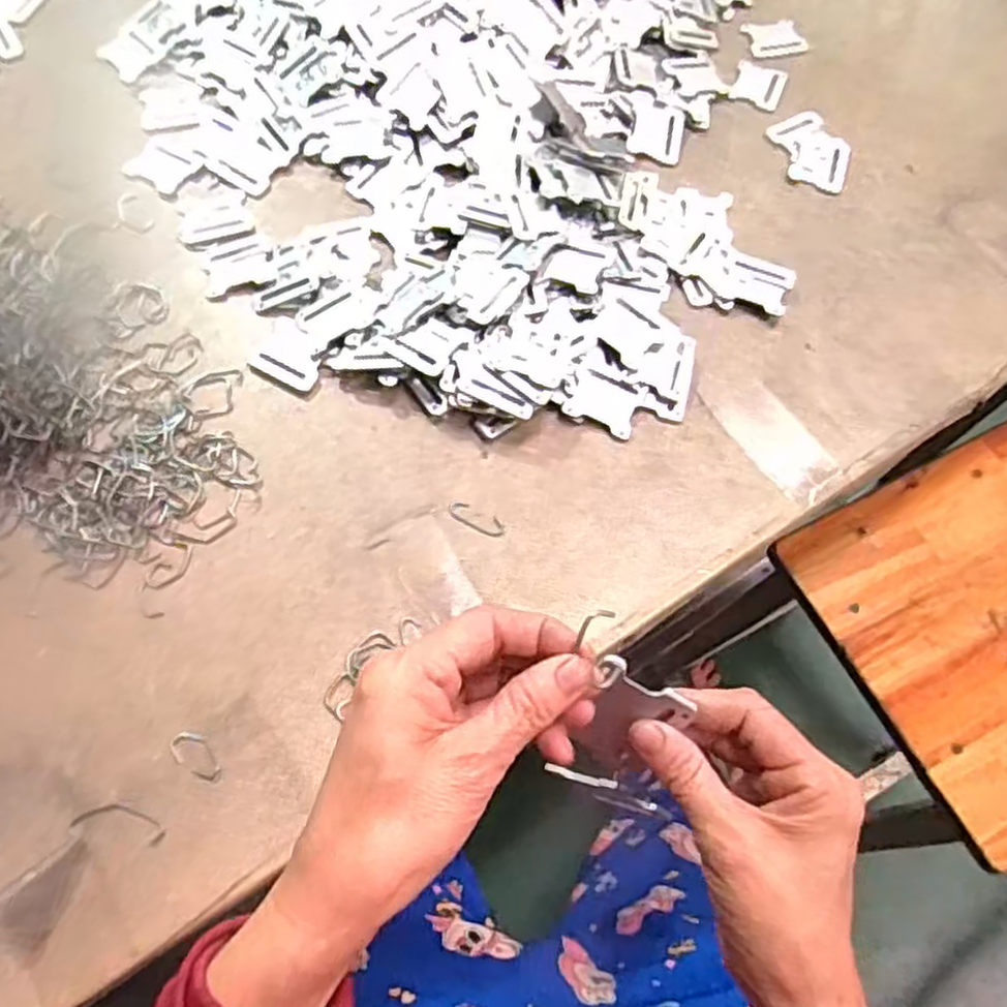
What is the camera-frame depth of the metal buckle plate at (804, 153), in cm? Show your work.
Edges: (793, 115), (835, 195)
True span across the line of sight ≈ 7.4 cm
Apparent span = √((835 − 793)² + (195 − 115)²) = 90 px
Focal length ≈ 760 px
Depth = focal length × true span ÷ apparent span = 760 × 7.4 ÷ 90 = 62.5 cm
